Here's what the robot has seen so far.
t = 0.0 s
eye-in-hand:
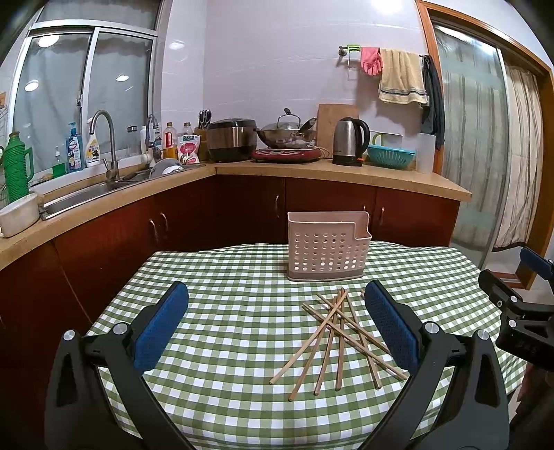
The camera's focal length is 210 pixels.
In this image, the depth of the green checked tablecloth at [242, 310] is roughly 0.383 m.
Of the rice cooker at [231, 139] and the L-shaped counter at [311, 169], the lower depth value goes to the L-shaped counter.
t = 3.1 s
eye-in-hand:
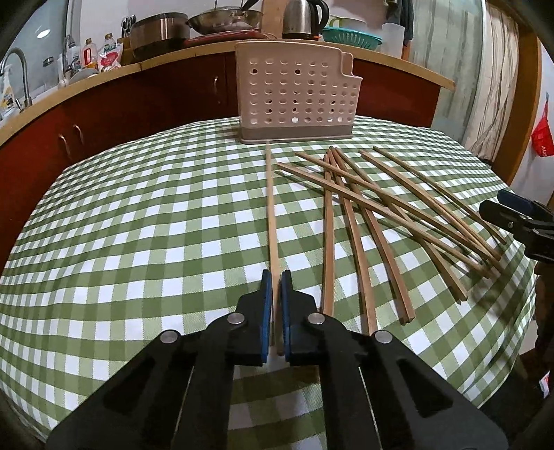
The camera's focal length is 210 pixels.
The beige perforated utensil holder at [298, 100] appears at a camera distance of 0.253 m.
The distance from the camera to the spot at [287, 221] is 0.175 m.
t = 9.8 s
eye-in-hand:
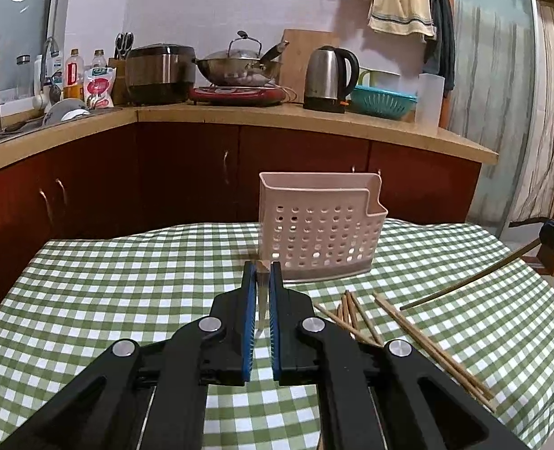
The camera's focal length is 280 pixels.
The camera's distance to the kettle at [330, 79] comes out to 0.807 m.
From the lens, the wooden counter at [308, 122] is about 0.682 m away.
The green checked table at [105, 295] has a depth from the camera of 0.323 m.
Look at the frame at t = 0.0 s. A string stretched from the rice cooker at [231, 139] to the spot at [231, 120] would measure 0.099 m.
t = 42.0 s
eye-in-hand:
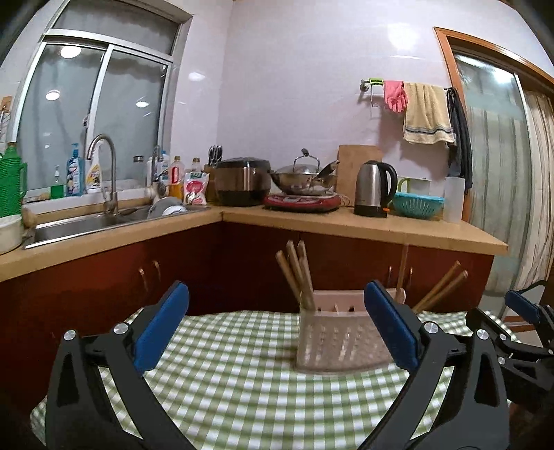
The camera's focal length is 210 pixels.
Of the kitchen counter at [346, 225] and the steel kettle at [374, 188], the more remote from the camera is the steel kettle.
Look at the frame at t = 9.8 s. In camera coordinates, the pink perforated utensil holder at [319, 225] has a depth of 0.357 m.
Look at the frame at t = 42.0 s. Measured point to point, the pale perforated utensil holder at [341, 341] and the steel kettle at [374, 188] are 0.671 m apart.
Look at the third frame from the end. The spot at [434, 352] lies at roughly 0.091 m from the camera.
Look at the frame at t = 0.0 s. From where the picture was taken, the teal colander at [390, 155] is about 0.901 m away.
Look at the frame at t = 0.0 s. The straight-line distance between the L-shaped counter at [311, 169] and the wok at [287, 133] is 0.286 m.
